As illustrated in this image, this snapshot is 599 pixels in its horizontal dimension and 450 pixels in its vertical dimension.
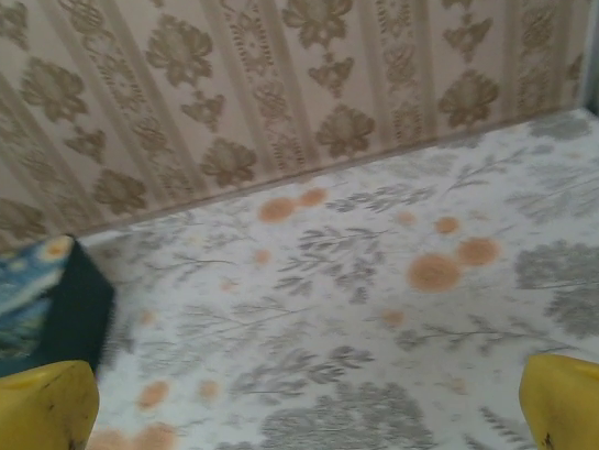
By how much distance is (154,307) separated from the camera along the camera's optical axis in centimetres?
39.8

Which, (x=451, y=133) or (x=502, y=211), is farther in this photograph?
(x=451, y=133)

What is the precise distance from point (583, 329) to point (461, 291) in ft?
0.264

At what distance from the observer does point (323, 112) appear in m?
0.475

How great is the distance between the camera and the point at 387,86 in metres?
0.460

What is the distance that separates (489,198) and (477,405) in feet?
0.640

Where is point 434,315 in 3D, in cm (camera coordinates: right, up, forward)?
(9.9, -6.6, 31.6)

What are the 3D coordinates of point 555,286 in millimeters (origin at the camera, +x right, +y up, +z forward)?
(184, -44, 306)

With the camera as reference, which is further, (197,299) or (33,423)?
(197,299)

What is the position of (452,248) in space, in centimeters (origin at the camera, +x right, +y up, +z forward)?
(12.7, -1.9, 35.7)

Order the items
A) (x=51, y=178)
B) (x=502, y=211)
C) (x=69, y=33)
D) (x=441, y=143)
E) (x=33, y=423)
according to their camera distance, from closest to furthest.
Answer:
(x=33, y=423) < (x=502, y=211) < (x=69, y=33) < (x=441, y=143) < (x=51, y=178)

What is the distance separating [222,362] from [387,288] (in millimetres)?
141

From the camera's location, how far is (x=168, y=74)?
1.429ft

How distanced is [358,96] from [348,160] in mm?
80

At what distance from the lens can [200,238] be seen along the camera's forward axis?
456 mm

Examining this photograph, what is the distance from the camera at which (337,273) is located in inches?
14.59

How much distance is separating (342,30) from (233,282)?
26.7 cm

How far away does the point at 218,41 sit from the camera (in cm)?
41.8

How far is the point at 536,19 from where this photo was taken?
1.387ft

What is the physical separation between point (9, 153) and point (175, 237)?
21.6 centimetres

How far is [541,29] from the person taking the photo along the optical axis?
1.409 ft

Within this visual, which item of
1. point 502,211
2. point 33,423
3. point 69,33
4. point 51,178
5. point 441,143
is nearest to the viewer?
point 33,423

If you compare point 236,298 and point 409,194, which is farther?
point 409,194
